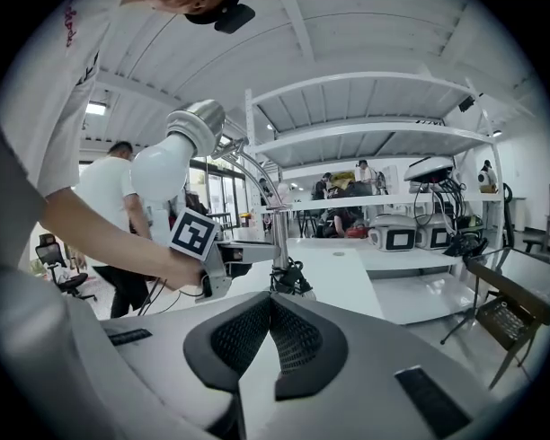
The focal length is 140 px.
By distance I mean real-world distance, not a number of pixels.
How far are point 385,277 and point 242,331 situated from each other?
1642mm

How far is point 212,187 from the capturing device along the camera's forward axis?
4.728 m

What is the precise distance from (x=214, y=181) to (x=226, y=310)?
547.0 cm

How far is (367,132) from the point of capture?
601 millimetres

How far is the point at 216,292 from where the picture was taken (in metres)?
0.210

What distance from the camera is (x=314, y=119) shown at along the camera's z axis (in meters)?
1.113

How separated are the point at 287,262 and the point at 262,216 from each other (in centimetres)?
64.2

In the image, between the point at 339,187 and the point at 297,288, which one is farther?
the point at 339,187

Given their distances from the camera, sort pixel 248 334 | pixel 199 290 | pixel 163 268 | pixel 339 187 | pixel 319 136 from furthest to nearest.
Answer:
pixel 339 187 > pixel 319 136 > pixel 199 290 > pixel 163 268 > pixel 248 334

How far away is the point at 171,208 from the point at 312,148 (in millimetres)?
3430

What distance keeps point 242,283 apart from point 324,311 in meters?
0.431

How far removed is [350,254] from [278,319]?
1.987ft

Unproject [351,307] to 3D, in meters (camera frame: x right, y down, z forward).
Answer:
(0.183, 0.207, 0.262)

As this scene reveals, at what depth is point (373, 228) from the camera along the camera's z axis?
887mm

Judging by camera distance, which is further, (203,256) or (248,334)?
(203,256)

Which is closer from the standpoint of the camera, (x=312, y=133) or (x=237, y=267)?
(x=237, y=267)

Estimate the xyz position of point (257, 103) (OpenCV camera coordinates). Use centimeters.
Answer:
(-12.7, -86.2, 82.0)

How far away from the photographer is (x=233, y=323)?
62 mm

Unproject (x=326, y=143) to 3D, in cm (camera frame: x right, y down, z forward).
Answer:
(35.4, -52.8, 82.7)

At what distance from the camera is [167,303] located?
0.308 metres

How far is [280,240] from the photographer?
0.874 feet

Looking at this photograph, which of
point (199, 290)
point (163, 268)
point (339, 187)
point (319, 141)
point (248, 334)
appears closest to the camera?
point (248, 334)

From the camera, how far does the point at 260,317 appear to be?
0.278 feet
